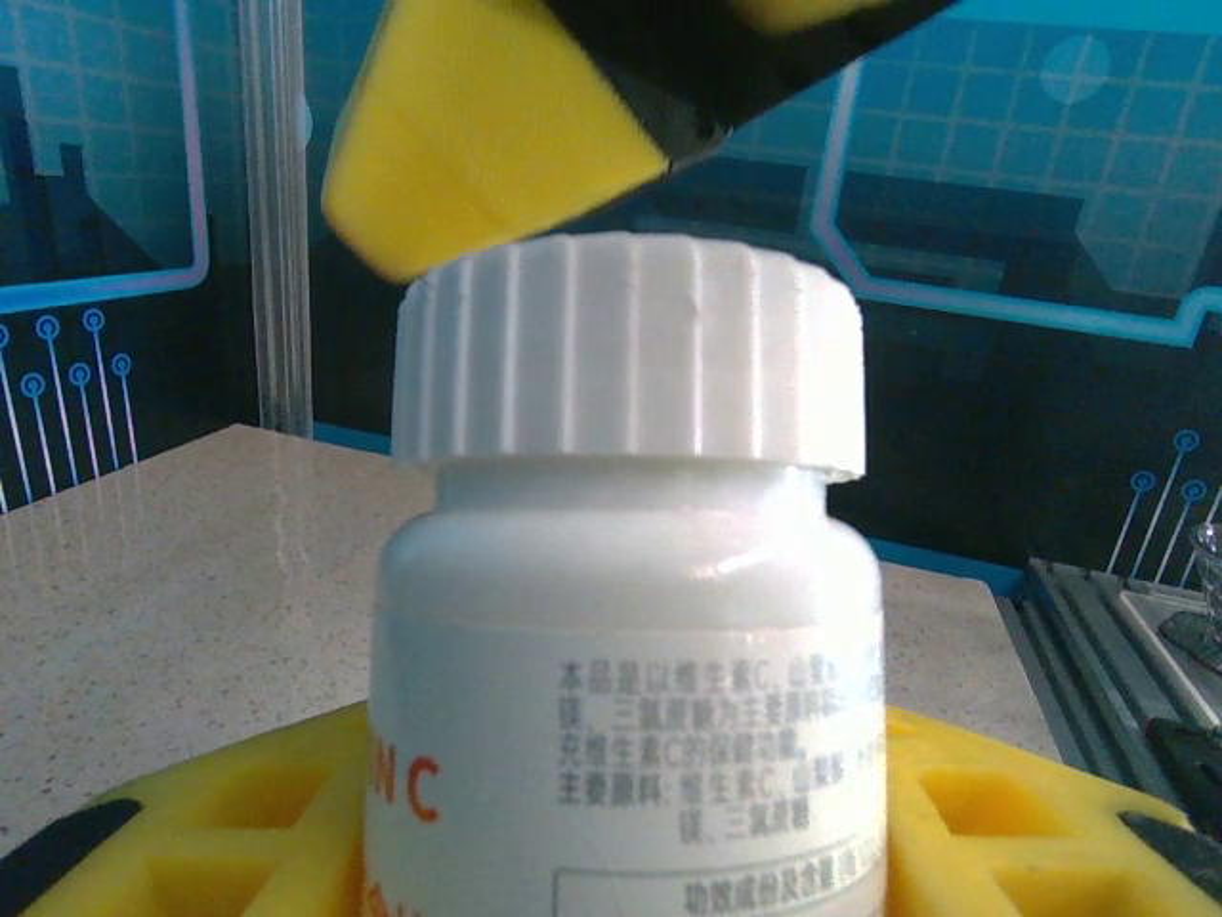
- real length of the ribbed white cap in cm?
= 4
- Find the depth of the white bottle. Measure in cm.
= 4
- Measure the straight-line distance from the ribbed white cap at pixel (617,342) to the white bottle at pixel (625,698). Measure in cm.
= 2
